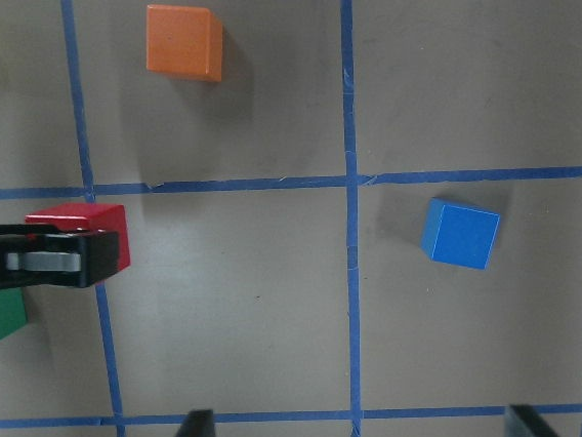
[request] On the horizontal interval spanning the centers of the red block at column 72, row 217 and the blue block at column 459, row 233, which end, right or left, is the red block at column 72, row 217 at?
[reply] left
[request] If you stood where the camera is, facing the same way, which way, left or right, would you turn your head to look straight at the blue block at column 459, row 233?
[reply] right
